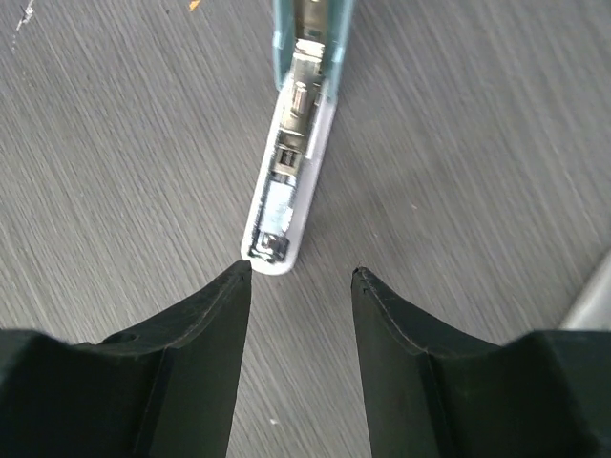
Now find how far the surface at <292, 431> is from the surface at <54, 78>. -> About 0.243 m
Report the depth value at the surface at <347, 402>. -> About 0.211 m
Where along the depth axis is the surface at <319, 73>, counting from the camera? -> About 0.160 m
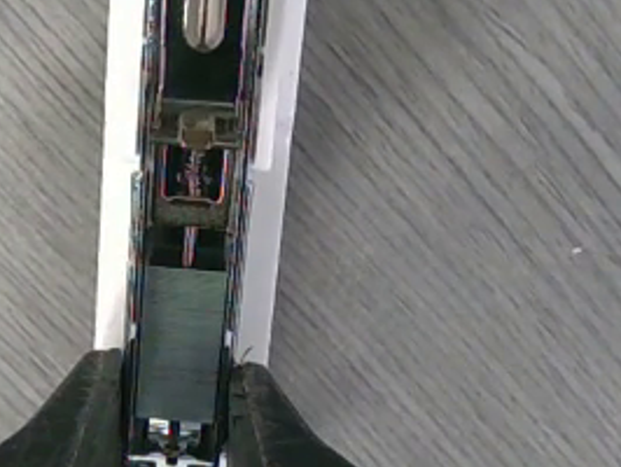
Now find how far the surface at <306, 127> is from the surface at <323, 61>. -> About 0.011 m
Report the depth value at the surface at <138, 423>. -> About 0.139 m
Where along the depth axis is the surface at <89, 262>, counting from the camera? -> About 0.156 m
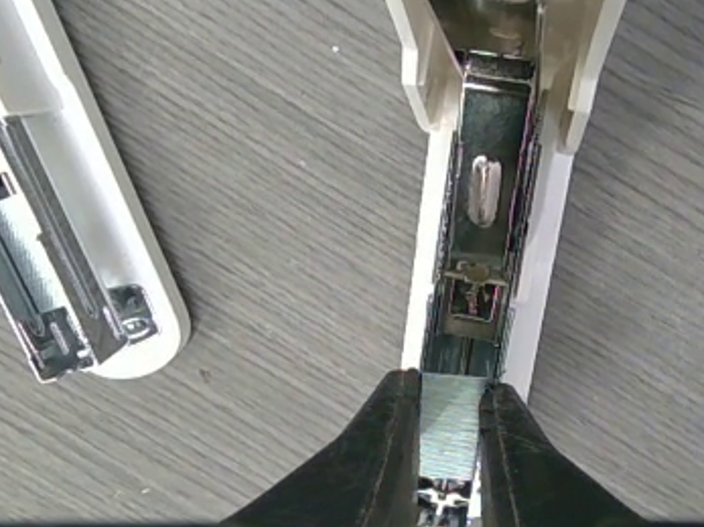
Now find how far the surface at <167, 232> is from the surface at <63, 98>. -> About 0.036 m
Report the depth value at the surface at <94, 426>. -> About 0.216 m
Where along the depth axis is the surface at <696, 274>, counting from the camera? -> About 0.165 m
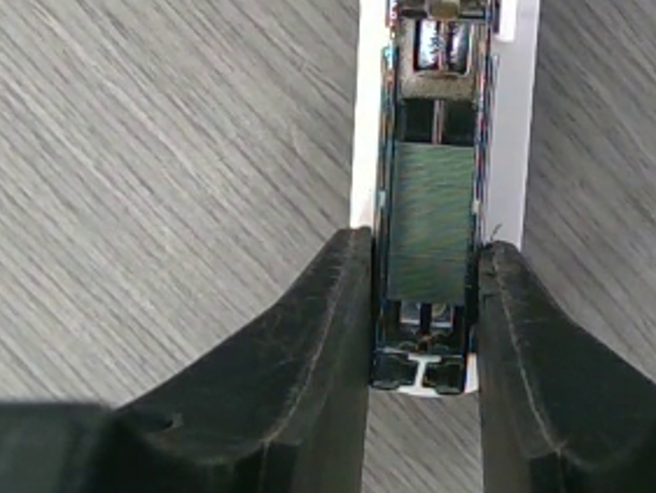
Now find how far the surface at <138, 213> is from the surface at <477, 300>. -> About 0.070 m
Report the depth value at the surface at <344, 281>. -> About 0.120 m
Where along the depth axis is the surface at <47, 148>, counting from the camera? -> About 0.172 m
